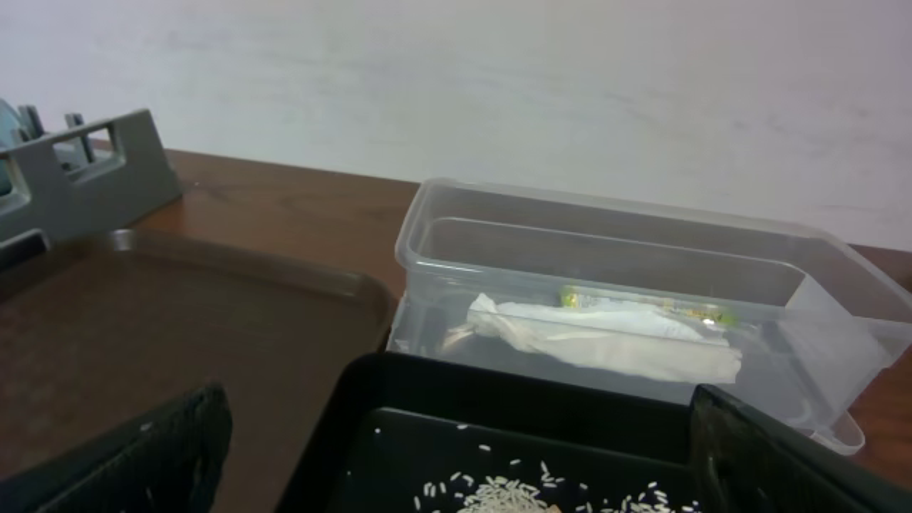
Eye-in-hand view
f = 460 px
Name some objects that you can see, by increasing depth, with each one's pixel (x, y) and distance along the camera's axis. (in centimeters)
black tray: [395, 429], 28.5 cm
brown tray: [96, 334], 32.7 cm
white cloth: [646, 342], 34.2 cm
clear plastic container: [670, 241], 37.9 cm

